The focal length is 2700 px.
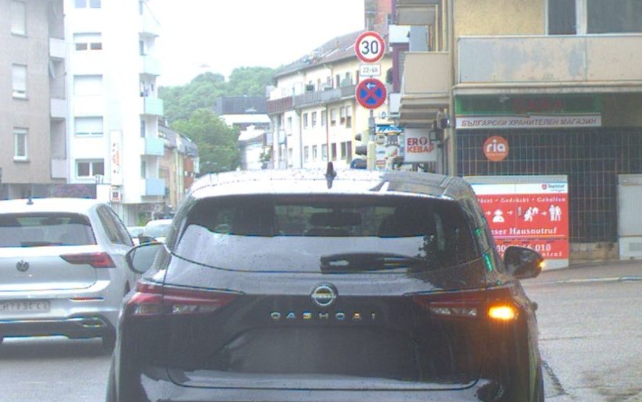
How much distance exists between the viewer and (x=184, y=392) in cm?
1053

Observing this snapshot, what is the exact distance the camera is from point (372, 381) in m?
10.5

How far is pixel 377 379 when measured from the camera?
10539 millimetres

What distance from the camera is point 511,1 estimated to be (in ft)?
171

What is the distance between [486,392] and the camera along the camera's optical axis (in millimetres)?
10543

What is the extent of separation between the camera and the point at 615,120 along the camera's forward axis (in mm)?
52098

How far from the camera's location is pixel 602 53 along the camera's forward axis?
5093 cm

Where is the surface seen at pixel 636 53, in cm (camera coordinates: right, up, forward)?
(596, 277, 5093)

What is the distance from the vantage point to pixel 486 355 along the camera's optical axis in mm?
10521

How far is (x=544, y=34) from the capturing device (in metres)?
50.9
